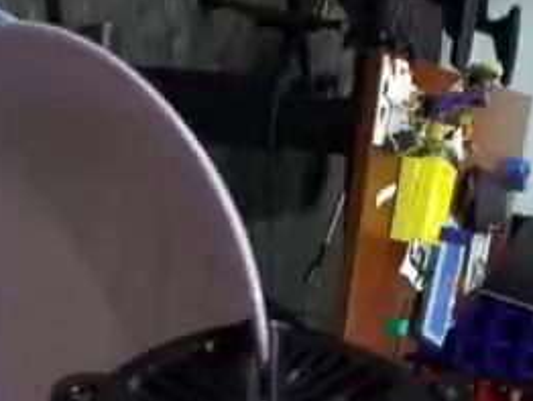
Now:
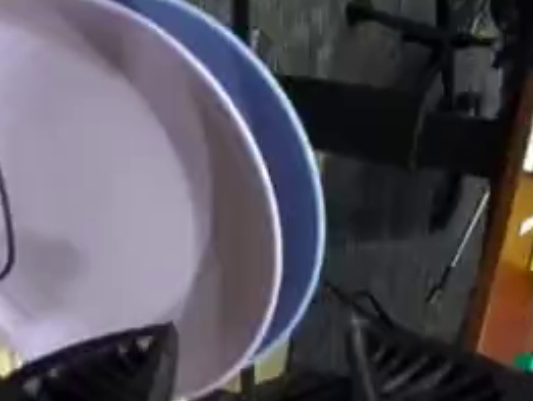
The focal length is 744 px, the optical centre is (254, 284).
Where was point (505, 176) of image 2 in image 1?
[357, 151]
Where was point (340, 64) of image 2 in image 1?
[198, 52]
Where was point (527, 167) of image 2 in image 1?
[376, 142]
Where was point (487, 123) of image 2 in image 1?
[343, 101]
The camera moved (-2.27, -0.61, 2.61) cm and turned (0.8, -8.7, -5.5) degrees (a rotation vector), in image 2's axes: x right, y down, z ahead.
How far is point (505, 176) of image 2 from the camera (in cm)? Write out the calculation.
Same point in image 1: (357, 151)
Lens distortion: small
Without the rotation = (357, 151) rotated by (-0.8, 8.7, 5.5) degrees = (487, 174)
Disparity in x = 487 - 505 = -18 px
Pixels from centre = 487 - 254 = 233 px
Depth = (focal length * move right - pixels from centre * move ahead) / disparity = (744 * (-2.27) - 233 * 2.61) / (-18) = (-1688.88 - 608.13) / (-18) = -2297.01 / (-18) = 127.6 cm
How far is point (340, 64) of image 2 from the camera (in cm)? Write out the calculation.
Same point in image 1: (198, 52)
Lens distortion: small
Without the rotation = (198, 52) rotated by (-0.8, 8.7, 5.5) degrees = (333, 64)
Disparity in x = 333 - 340 = -7 px, too small to triangulate
Estimated depth ≈ 216.3 cm
